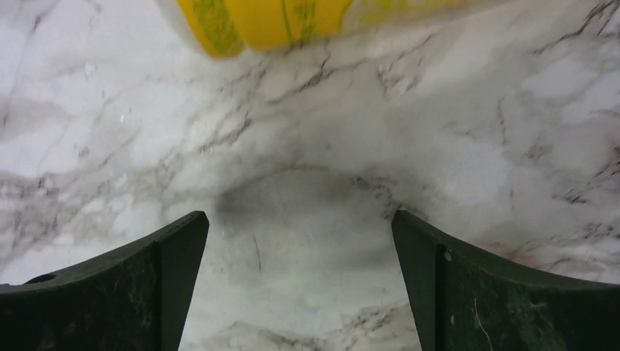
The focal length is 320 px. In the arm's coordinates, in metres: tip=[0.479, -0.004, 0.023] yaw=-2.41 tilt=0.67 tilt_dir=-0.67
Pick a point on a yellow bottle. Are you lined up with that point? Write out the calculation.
Yellow bottle: at (270, 21)
Spot straight below the gripper: (300, 211)
Offset right in the image ≈ 0.002 m
Offset up in the image ≈ 0.073 m
Image right, in the arm's axes = (cos(yaw), sin(yaw)) = (cos(-2.41), sin(-2.41)) = (-0.744, -0.668)
Image up, in the arm's axes = (-sin(yaw), cos(yaw)) = (0.668, -0.744)
Move = offset right × image right + offset up × image up = 0.002 × (-0.744, -0.668) + 0.073 × (0.668, -0.744) = (0.047, -0.056) m
Goal = tip + move = (0.479, -0.004) + (0.047, -0.056) = (0.526, -0.060) m
Length of the move = √(0.047² + (-0.056)²) = 0.073 m
Lined up (within 0.02 m)? 0.073 ≥ 0.02, so no
